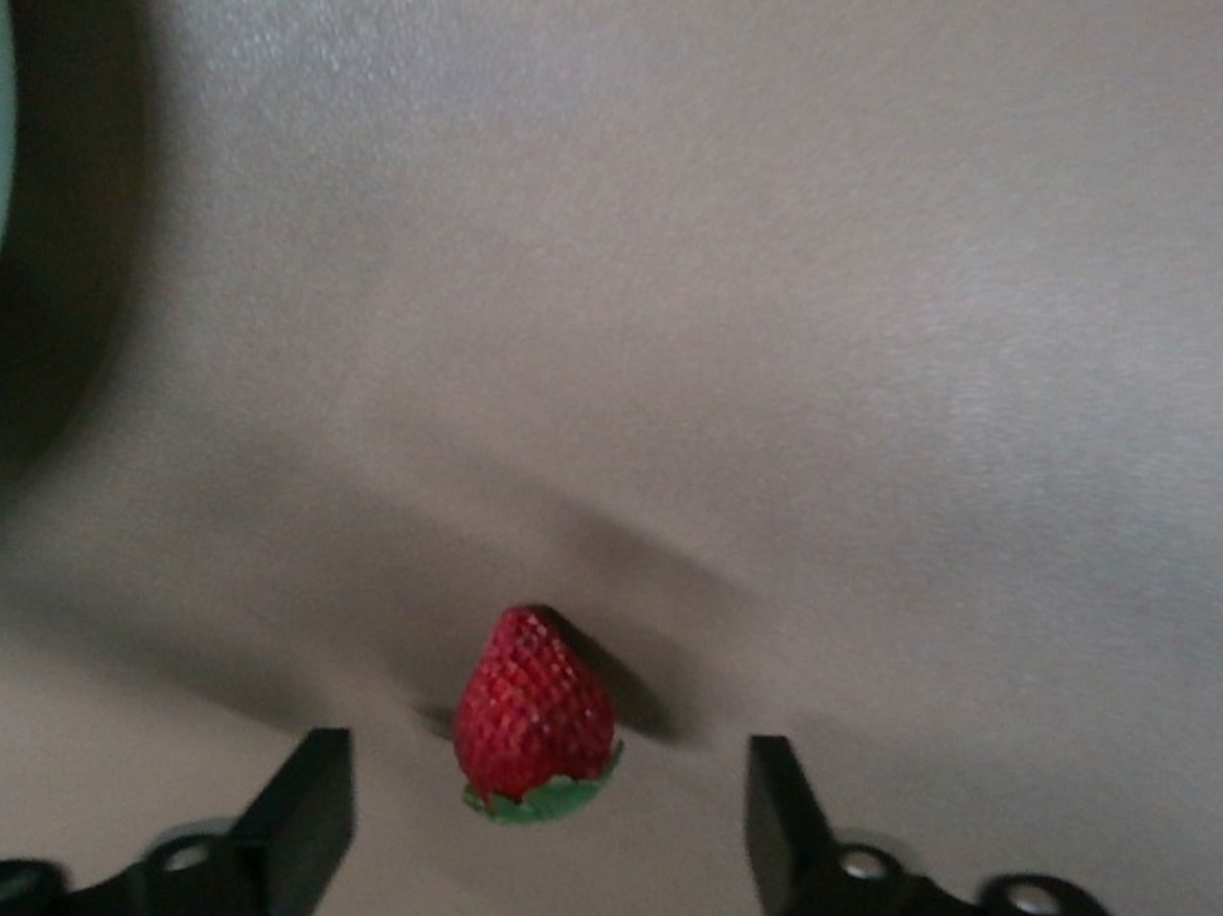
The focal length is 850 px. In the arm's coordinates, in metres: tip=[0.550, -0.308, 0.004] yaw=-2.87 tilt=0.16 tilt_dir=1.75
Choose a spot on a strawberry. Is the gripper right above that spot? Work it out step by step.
Strawberry: at (533, 713)
Where the gripper would land: (549, 797)
Offset right in the picture ≈ -0.002 m
Offset up in the picture ≈ 0.024 m
Picture right, in the arm's axes = (cos(yaw), sin(yaw)) = (cos(-2.87), sin(-2.87)) = (-0.963, -0.268)
Picture up, in the arm's axes = (-sin(yaw), cos(yaw)) = (0.268, -0.963)
Move = offset right × picture right + offset up × picture up = -0.002 × (-0.963, -0.268) + 0.024 × (0.268, -0.963) = (0.008, -0.023) m
Target = tip + move = (0.550, -0.308) + (0.008, -0.023) = (0.558, -0.331) m
Length of the move = √(0.008² + (-0.023)²) = 0.024 m
Lined up (within 0.02 m)? 0.024 ≥ 0.02, so no
